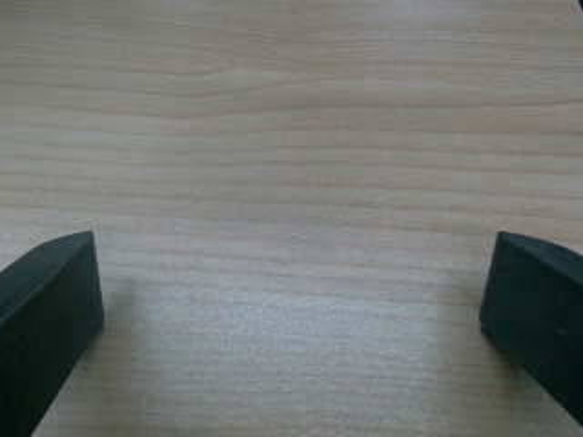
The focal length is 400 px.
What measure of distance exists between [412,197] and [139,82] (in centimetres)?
9.2

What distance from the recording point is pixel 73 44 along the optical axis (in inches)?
5.16

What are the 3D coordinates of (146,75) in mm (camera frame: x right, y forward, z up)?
(-48, 127, 47)

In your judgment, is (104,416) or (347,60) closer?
(104,416)

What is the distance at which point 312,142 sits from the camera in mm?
120

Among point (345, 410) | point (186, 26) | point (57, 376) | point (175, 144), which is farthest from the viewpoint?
point (186, 26)

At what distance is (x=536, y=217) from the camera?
0.114m

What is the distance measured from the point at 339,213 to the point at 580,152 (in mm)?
76

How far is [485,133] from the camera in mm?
126

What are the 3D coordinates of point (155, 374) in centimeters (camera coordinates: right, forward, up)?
(-3.1, 8.8, -3.6)

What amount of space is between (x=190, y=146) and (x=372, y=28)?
0.079 metres

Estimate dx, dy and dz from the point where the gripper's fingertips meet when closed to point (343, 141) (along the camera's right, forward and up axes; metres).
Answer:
(0.017, 0.008, 0.030)

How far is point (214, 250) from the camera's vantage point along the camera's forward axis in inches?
4.04

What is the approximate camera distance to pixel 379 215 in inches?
4.36

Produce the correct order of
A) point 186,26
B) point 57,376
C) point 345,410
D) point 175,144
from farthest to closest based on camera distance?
point 186,26, point 175,144, point 345,410, point 57,376

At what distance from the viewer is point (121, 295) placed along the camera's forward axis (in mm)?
95

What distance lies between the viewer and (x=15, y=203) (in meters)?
0.104

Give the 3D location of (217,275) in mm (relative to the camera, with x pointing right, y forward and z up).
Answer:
(-19, 100, -15)

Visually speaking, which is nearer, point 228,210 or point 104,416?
point 104,416

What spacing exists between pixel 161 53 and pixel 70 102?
3.5cm

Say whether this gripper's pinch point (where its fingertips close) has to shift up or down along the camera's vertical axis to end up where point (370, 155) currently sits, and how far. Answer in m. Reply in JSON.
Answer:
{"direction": "up", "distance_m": 0.025}

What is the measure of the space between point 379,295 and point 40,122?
11.2 cm

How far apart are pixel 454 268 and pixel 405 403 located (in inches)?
1.42

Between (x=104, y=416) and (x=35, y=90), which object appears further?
(x=35, y=90)

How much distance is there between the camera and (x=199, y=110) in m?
0.122

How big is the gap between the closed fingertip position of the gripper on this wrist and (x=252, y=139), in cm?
3.2

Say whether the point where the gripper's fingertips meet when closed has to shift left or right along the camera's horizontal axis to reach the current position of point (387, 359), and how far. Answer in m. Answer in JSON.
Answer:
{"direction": "right", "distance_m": 0.024}
